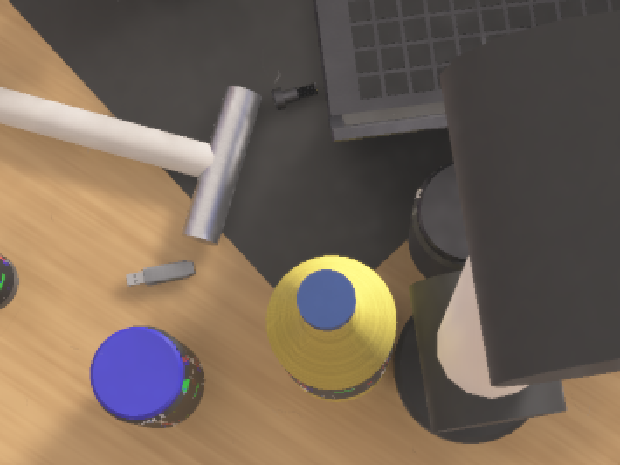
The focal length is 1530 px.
**Identify the one closer to the camera: the bottle seen at (334, 327) or the jar seen at (147, 378).
A) the bottle B) the jar**
A)

**In terms of distance to the camera, which is greater: the point at (447, 18) or the point at (463, 301)?
A) the point at (463, 301) B) the point at (447, 18)**
B)

**Report the depth value at the hammer seen at (77, 126).
A) 108.3 centimeters B) 66.2 centimeters**
A)

**Tell me how much more distant the point at (416, 406) is than the point at (531, 166).
A) 31.4 centimeters B) 64.7 centimeters C) 133.3 centimeters D) 274.7 centimeters**
B)

**how far away is the bottle seen at (334, 327) from the hammer seen at (77, 126)
A) 21.2 centimeters B) 63.6 centimeters C) 36.8 centimeters D) 12.3 centimeters**
C)

**What's the z-distance of the point at (502, 430) from the camera?
A) 103.2 centimeters B) 49.7 centimeters**
A)

**What's the range from the camera to the point at (428, 161)?
A) 444.2 centimeters B) 174.7 centimeters C) 109.6 centimeters D) 278.6 centimeters**
C)

**How far back from the lens is the point at (131, 394)?
A) 96.3 centimeters B) 205.2 centimeters C) 21.2 centimeters D) 45.2 centimeters**
A)

